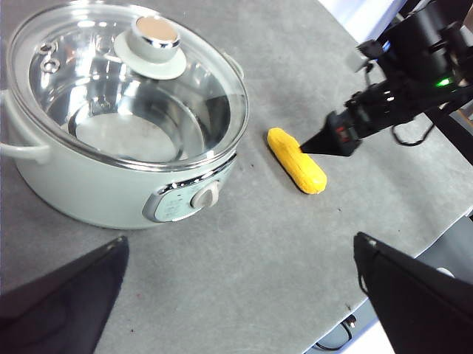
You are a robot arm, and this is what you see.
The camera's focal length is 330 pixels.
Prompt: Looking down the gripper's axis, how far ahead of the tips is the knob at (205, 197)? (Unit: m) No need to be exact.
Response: 0.21 m

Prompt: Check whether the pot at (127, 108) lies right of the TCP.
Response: no

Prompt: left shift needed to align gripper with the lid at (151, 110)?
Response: yes

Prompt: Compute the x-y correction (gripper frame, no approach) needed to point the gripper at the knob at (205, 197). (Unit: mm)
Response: left: 38 mm and down: 72 mm

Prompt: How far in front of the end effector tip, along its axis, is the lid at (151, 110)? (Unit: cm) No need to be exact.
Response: 34 cm

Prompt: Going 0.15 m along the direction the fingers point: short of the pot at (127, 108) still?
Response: yes

